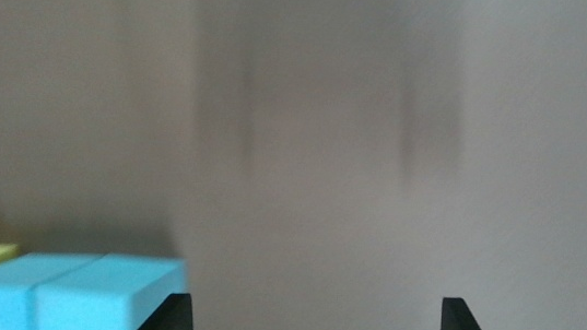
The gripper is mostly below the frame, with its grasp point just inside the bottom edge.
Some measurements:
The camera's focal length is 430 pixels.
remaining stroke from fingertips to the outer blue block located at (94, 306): 2 inches
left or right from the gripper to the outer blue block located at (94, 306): left
